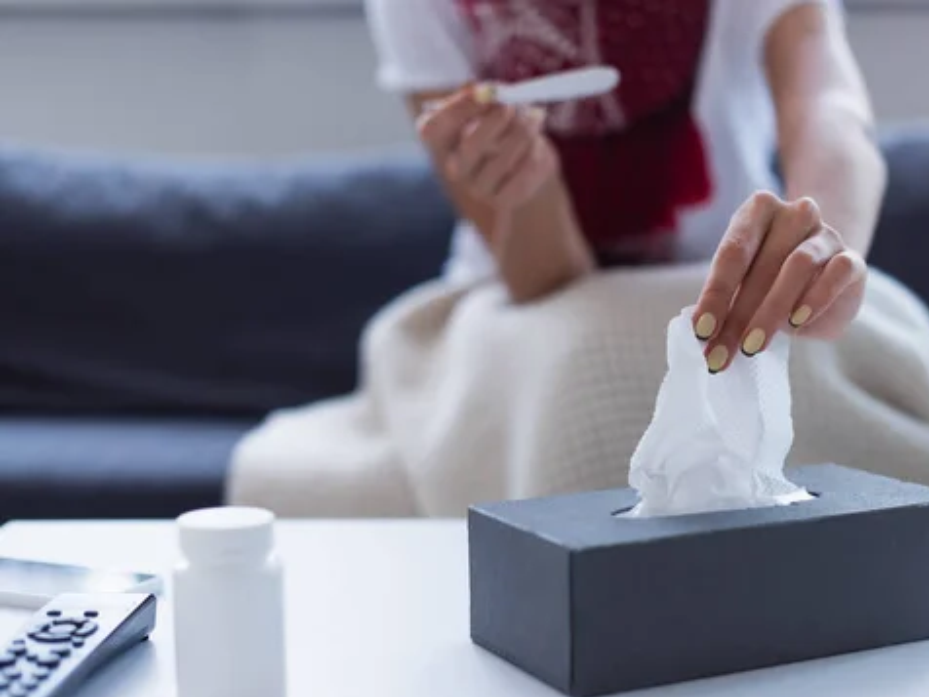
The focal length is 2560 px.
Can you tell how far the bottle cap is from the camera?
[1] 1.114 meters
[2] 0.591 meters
[1] 1.114 meters
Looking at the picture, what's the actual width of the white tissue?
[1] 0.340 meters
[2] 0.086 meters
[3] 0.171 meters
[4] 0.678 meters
[2] 0.086 meters
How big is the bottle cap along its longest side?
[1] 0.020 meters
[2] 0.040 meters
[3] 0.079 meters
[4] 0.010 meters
[2] 0.040 meters
